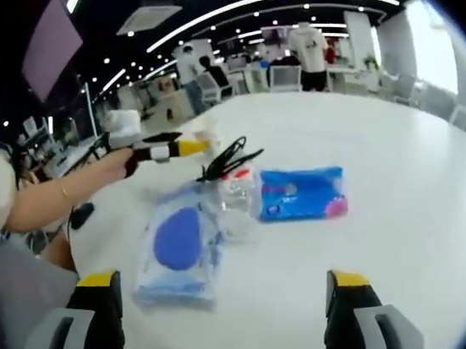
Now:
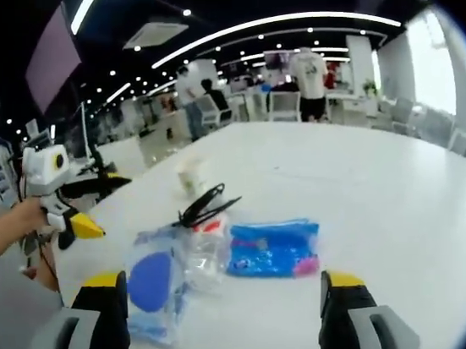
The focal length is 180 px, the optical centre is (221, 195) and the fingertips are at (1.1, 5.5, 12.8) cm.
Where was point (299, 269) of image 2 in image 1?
[330, 210]
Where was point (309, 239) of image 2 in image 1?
[334, 183]
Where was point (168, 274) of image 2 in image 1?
[198, 228]
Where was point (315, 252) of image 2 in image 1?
[342, 193]
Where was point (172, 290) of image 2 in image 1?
[205, 242]
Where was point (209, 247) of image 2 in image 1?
[242, 191]
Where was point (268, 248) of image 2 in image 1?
[298, 192]
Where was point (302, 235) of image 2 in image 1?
[327, 179]
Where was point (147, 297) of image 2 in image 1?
[177, 255]
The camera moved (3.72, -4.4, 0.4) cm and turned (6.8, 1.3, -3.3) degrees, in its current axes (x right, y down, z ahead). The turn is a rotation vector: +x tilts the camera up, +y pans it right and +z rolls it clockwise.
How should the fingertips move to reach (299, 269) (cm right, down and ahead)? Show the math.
In image 1: (330, 210)
Lens distortion: too large to triangulate
Depth ≈ 20.8 cm
Right of the camera ≈ 10.3 cm
Down from the camera ≈ 9.8 cm
Offset = (right, down, depth) - fingertips = (10.3, 9.8, 20.8) - (1.1, 5.5, 12.8) = (9.2, 4.3, 8.0) cm
Between the fingers? no
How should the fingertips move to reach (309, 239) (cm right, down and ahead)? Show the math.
In image 1: (334, 183)
Lens distortion: too large to triangulate
Depth ≈ 22.3 cm
Right of the camera ≈ 12.2 cm
Down from the camera ≈ 6.2 cm
Offset = (right, down, depth) - fingertips = (12.2, 6.2, 22.3) - (1.1, 5.5, 12.8) = (11.1, 0.7, 9.5) cm
Between the fingers? no
